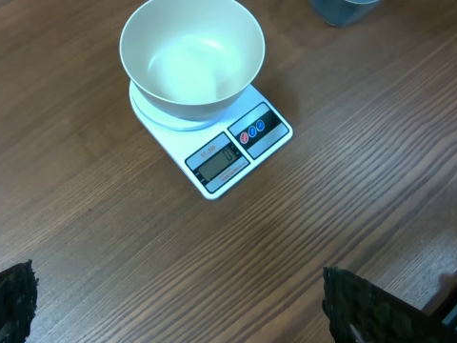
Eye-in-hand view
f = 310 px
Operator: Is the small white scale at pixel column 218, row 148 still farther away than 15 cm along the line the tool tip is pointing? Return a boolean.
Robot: true
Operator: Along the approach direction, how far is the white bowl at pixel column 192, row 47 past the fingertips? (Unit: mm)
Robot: About 385 mm, forward only.
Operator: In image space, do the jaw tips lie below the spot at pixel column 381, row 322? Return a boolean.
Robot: False.
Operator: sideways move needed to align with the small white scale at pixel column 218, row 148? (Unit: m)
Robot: Looks like 0.041 m right.
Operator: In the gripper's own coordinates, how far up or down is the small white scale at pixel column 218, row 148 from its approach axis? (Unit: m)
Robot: Move 0.074 m down.
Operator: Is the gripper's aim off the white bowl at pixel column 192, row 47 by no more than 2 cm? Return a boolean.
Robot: false
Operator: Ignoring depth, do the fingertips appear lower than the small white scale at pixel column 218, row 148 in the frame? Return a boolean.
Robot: True.
